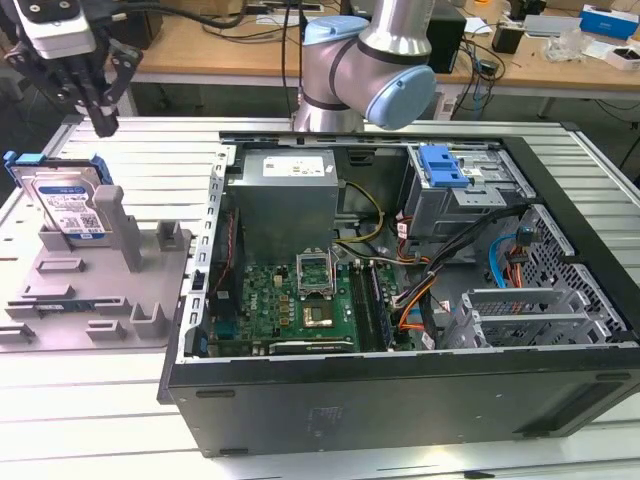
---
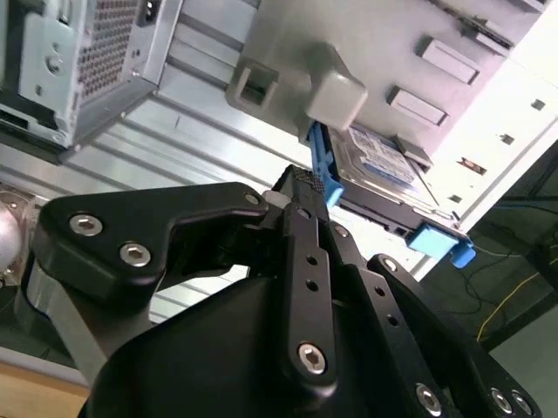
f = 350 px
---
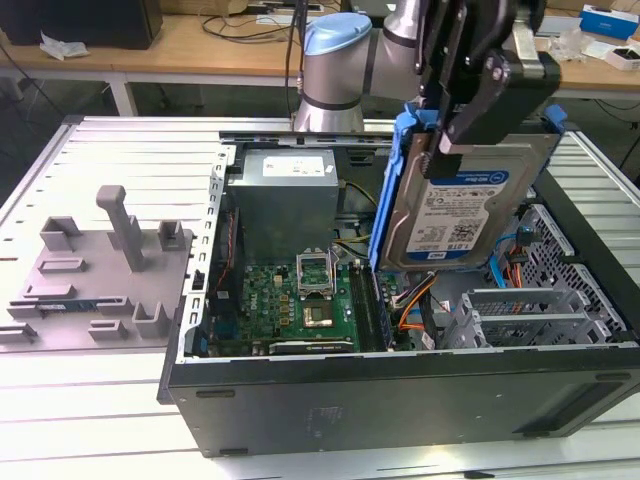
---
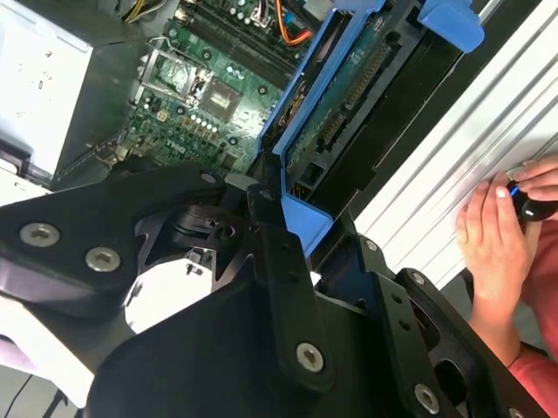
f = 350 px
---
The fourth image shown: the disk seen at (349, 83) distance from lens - 119 mm.
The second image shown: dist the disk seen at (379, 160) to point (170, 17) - 217 mm.
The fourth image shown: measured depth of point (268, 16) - 352 mm.
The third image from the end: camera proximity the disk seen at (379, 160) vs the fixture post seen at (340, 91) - The fixture post.
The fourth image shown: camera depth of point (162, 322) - 65 mm.
